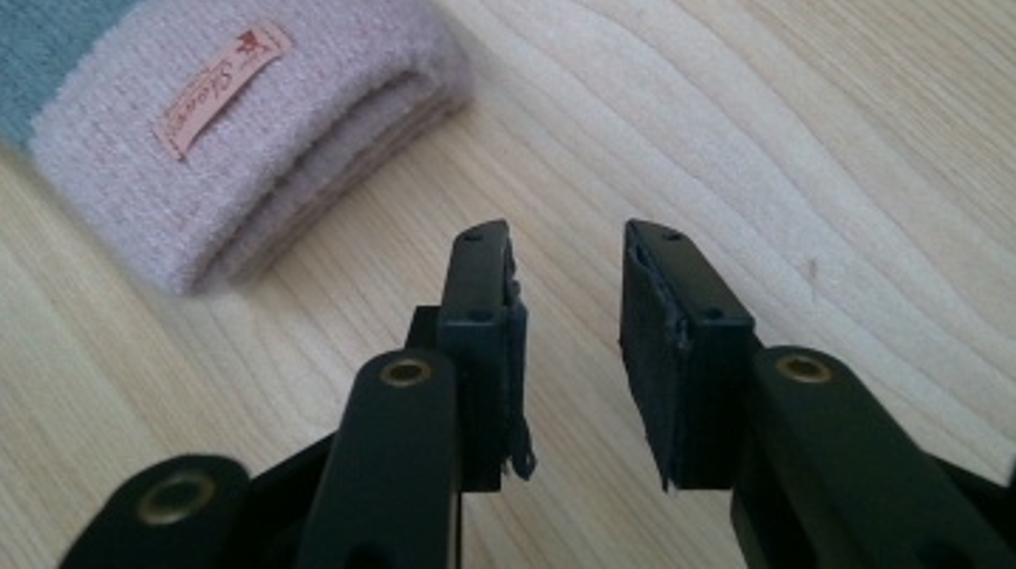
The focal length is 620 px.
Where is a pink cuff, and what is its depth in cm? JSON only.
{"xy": [199, 216], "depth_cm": 11.6}
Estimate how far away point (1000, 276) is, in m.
0.143
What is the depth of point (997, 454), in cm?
13.6
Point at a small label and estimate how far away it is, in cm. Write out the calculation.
Pixel: (258, 46)
Edge pixels: (163, 142), (275, 27)
Span in the image = √((275 − 163)² + (142 − 27)²) = 161 px
Actual span ≈ 3.2 cm
Distance from the camera = focal length × actual span ÷ span in the image = 620 × 3.2 ÷ 161 = 12.3 cm
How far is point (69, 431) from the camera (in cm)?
14.2
